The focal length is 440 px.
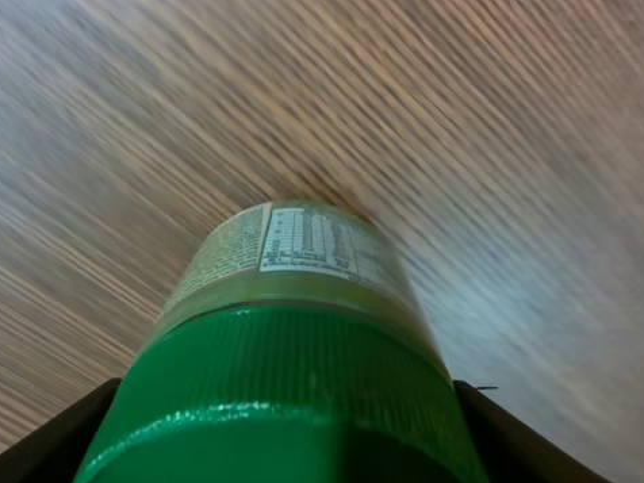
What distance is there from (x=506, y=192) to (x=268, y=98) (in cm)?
7.6

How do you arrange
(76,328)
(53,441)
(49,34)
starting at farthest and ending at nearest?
1. (76,328)
2. (49,34)
3. (53,441)

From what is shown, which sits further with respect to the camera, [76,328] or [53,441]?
[76,328]

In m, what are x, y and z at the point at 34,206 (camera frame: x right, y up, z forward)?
(-0.086, 0.011, 0.125)

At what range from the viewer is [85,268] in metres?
0.13

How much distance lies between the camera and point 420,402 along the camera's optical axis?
0.07m

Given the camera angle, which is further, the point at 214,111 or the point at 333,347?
the point at 214,111

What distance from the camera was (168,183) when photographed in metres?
0.13

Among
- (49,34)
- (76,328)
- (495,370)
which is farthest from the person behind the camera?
(495,370)

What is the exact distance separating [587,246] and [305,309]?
4.47 inches

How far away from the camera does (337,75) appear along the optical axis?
11.9cm

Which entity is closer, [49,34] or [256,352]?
[256,352]

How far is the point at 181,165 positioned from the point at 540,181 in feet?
0.35

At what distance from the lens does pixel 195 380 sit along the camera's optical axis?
0.06 metres

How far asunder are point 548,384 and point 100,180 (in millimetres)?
169

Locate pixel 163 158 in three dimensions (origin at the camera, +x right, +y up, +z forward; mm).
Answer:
(-46, 24, 123)

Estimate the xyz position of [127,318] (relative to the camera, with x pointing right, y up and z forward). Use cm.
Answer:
(-6.5, -2.6, 14.1)

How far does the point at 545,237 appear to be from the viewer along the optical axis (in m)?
0.14

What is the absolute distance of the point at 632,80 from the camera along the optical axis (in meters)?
0.13

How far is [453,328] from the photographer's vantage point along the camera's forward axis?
0.15 m

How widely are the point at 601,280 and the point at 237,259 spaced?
0.12 m

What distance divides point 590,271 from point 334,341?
0.386 ft

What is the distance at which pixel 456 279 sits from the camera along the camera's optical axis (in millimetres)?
146
